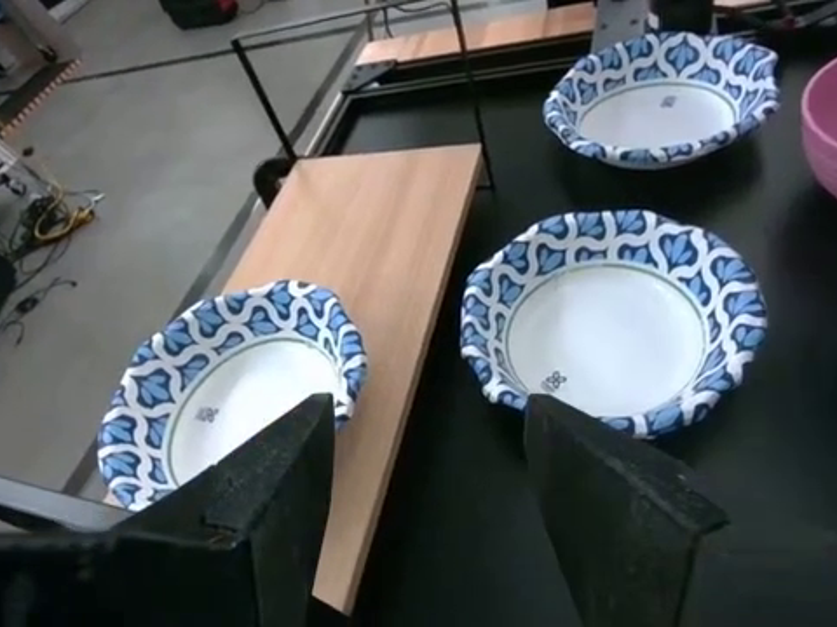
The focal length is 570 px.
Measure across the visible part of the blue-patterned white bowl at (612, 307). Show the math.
Actual size ≈ 17.8 cm
Opposite edges: (468, 283), (755, 350)
Size in pixels = √((755 - 468)² + (350 - 283)²) = 295 px
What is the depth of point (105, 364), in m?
1.893
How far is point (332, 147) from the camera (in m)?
0.650
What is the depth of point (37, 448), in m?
1.741
